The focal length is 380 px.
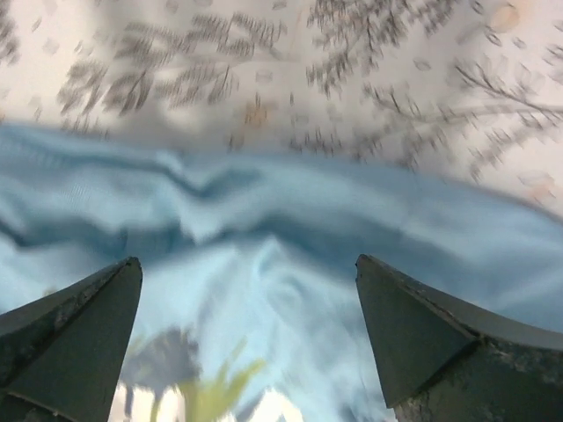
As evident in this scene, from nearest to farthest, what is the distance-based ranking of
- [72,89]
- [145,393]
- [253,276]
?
[72,89], [253,276], [145,393]

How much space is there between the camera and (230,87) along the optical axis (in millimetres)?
158

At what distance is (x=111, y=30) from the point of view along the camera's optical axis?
14.9 cm

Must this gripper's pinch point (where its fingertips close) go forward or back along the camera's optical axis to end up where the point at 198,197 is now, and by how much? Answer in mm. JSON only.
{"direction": "forward", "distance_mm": 36}

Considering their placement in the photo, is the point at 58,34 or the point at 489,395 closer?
the point at 489,395

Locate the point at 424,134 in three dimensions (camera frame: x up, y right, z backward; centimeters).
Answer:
(3.2, 5.9, -16.3)

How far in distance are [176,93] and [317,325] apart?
145 millimetres

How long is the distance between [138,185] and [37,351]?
4.95 inches

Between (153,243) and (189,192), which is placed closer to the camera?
(189,192)

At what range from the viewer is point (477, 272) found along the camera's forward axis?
20.0cm

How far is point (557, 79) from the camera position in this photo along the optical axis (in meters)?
0.147

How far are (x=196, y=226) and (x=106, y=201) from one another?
2.09 inches

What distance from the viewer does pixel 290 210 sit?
18.8 centimetres

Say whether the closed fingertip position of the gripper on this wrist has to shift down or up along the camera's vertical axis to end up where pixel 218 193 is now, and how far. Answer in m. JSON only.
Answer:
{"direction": "up", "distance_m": 0.028}

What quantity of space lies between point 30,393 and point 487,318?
9.8 cm

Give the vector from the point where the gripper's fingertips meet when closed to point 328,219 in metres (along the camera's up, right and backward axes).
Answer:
(0.016, 0.036, -0.041)

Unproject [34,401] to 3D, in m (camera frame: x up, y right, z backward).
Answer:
(-0.039, -0.050, -0.072)

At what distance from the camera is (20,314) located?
83 mm

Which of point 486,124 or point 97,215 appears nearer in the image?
point 486,124

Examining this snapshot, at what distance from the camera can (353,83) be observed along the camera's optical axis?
15.4 centimetres

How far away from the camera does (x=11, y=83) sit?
16.5cm

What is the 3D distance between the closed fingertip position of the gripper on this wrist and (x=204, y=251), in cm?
5.3

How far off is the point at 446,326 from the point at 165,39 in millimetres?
141

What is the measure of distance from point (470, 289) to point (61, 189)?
0.730 feet

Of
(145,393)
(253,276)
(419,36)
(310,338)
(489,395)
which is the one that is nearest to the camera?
(489,395)

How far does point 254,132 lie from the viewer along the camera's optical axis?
0.169m

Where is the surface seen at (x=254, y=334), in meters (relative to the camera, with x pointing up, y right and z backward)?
(-0.074, -0.016, -0.225)
